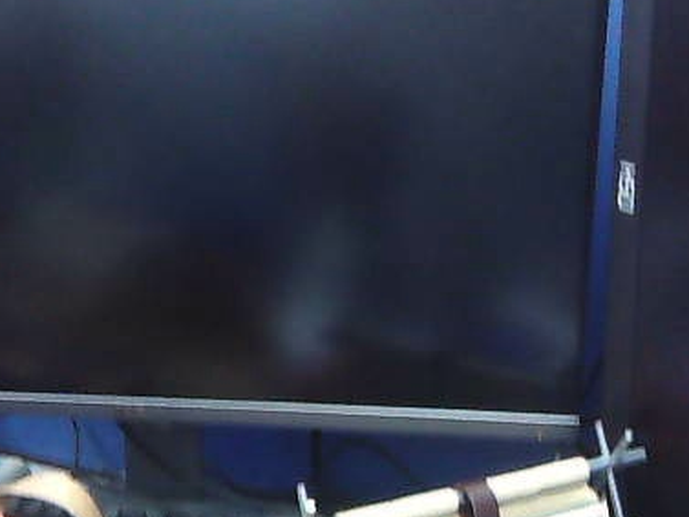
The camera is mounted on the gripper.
How far from the camera would you say the spot at pixel (680,331) is? 50.1 cm.
Could you tell me how far apart the spot at pixel (680,331) and the spot at pixel (238,68) really are? 31.4 cm.
In this picture, how far from the camera is the spot at pixel (97,154)? 55.4 cm.
What is the distance between the camera and the spot at pixel (238,68)? 54.0 cm.
